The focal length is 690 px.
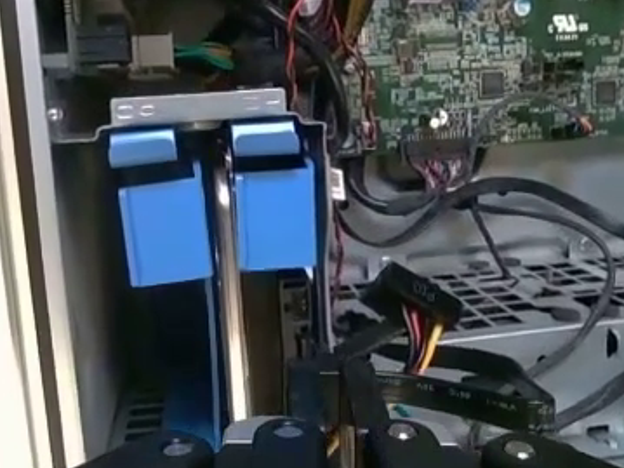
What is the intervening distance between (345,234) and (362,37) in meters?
0.091

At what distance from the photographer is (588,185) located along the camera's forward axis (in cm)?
35.3

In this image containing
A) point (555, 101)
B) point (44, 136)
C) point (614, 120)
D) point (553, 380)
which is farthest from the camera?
point (614, 120)

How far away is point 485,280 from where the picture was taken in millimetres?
323

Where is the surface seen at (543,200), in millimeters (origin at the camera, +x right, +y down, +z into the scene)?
(115, -17, 347)

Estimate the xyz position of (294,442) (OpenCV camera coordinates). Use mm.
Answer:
(-3, 32, 109)

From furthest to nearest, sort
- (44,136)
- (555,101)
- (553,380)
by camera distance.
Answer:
(555,101) > (553,380) > (44,136)

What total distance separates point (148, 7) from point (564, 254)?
23.6 cm

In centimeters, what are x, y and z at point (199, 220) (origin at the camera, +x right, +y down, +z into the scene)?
(-2.9, -0.4, 17.6)

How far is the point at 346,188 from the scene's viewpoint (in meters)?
0.326

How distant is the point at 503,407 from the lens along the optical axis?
167 millimetres

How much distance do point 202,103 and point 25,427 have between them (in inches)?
9.65

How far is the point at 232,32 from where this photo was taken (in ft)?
0.960

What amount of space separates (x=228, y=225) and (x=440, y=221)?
0.177 metres

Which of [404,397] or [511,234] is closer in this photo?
[404,397]

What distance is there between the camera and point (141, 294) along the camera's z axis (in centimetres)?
32.1

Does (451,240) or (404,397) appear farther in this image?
(451,240)

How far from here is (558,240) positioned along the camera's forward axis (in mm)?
354

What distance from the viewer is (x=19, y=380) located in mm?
338

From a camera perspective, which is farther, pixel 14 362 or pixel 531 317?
pixel 14 362

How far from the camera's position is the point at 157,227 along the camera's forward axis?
0.571 feet

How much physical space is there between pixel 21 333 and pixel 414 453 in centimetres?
27.6

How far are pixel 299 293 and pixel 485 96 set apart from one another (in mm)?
177
